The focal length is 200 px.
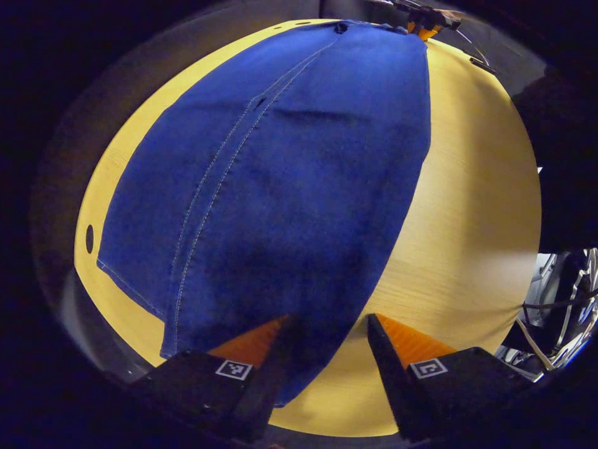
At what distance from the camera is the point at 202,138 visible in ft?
0.600

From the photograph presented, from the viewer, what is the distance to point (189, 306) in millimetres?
156

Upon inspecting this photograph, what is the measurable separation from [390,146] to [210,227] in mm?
195

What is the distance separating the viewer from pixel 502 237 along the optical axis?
137 millimetres

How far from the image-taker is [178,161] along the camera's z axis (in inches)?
7.03

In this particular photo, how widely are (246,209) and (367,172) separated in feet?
0.374

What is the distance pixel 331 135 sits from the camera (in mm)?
175

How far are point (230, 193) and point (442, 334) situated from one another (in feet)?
0.862

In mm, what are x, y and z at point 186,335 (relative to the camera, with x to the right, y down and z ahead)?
(-117, 120, 144)

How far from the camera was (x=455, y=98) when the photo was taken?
176 millimetres

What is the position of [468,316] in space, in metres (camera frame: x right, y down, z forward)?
(0.173, 0.112, 0.131)

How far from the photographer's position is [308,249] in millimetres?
158

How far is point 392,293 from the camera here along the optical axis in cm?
14.9

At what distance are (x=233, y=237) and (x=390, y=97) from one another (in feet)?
0.824

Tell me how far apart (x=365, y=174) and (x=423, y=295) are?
0.138 m

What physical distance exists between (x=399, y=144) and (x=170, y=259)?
0.868 ft

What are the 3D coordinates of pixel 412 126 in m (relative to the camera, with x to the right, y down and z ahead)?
(0.119, -0.124, 0.168)

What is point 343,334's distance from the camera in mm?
142
